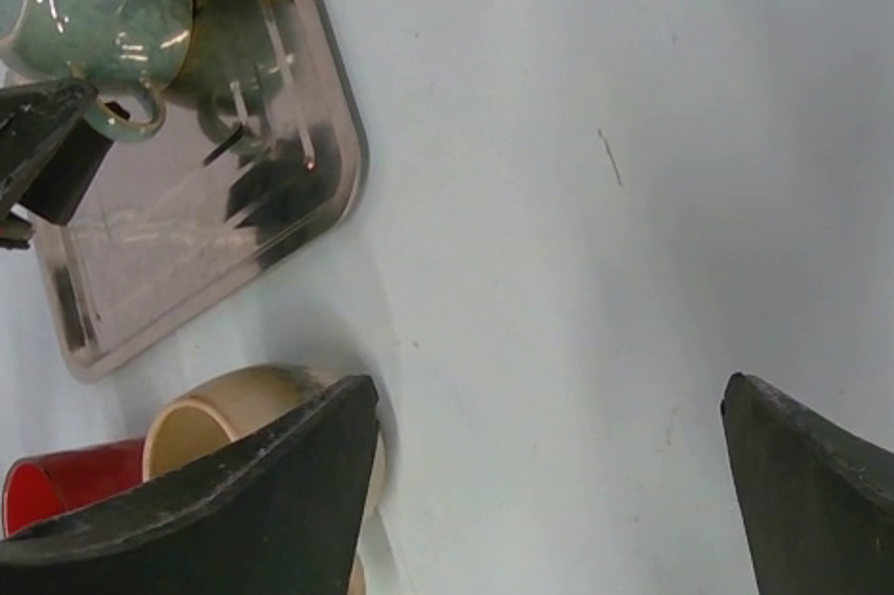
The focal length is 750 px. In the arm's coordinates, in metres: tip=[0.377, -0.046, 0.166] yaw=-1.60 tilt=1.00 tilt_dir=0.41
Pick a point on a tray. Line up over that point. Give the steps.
Tray: pixel (189, 210)
Spot straight below the gripper: (779, 345)
Gap right in the image ≈ -0.374 m
Gap up in the image ≈ 0.072 m
Image right, in the arm's axes = (cos(yaw), sin(yaw)) = (cos(-1.60), sin(-1.60)) = (-0.029, -1.000)
Image up, in the arm's axes = (-sin(yaw), cos(yaw)) = (1.000, -0.029)
Move = gap right · image right + gap up · image up = -0.374 · (-0.029, -1.000) + 0.072 · (1.000, -0.029) = (0.083, 0.372) m
Goal = tip + move = (0.377, -0.046) + (0.083, 0.372) = (0.460, 0.326) m
Distance to move = √(0.083² + 0.372²) = 0.381 m
Already lined up (within 0.02 m)? 0.381 ≥ 0.02, so no
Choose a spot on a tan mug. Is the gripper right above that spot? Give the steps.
Tan mug: pixel (244, 401)
Spot straight below the gripper: (779, 345)
Gap right in the image ≈ -0.216 m
Gap up in the image ≈ -0.029 m
Image right, in the arm's axes = (cos(yaw), sin(yaw)) = (cos(-1.60), sin(-1.60)) = (-0.029, -1.000)
Image up, in the arm's axes = (-sin(yaw), cos(yaw)) = (1.000, -0.029)
Move = gap right · image right + gap up · image up = -0.216 · (-0.029, -1.000) + (-0.029) · (1.000, -0.029) = (-0.023, 0.217) m
Goal = tip + move = (0.377, -0.046) + (-0.023, 0.217) = (0.354, 0.171) m
Distance to move = √((-0.023)² + 0.217²) = 0.218 m
Lined up (within 0.02 m)? 0.218 ≥ 0.02, so no
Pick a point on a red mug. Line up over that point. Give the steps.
Red mug: pixel (54, 483)
Spot straight below the gripper: (779, 345)
Gap right in the image ≈ -0.391 m
Gap up in the image ≈ -0.089 m
Image right, in the arm's axes = (cos(yaw), sin(yaw)) = (cos(-1.60), sin(-1.60)) = (-0.029, -1.000)
Image up, in the arm's axes = (-sin(yaw), cos(yaw)) = (1.000, -0.029)
Move = gap right · image right + gap up · image up = -0.391 · (-0.029, -1.000) + (-0.089) · (1.000, -0.029) = (-0.078, 0.394) m
Goal = tip + move = (0.377, -0.046) + (-0.078, 0.394) = (0.299, 0.348) m
Distance to move = √((-0.078)² + 0.394²) = 0.402 m
Already lined up (within 0.02 m)? 0.402 ≥ 0.02, so no
